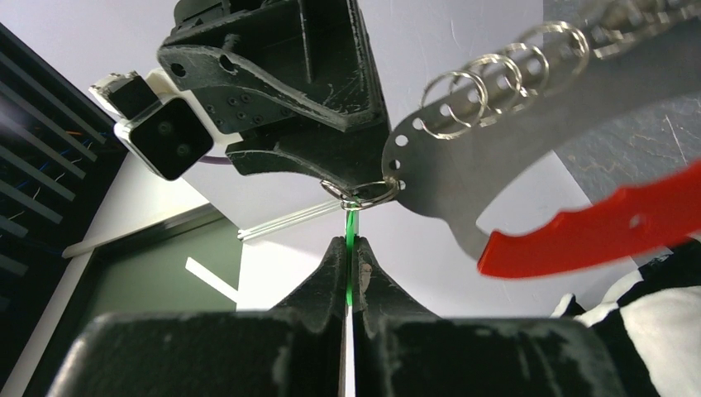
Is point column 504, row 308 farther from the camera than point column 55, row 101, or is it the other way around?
Point column 55, row 101

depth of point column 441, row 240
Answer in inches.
35.0 inches

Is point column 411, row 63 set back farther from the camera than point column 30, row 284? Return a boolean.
False

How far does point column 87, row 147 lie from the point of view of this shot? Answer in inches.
78.4 inches

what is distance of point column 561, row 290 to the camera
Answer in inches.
28.2 inches

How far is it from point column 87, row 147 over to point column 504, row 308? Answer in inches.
89.4 inches

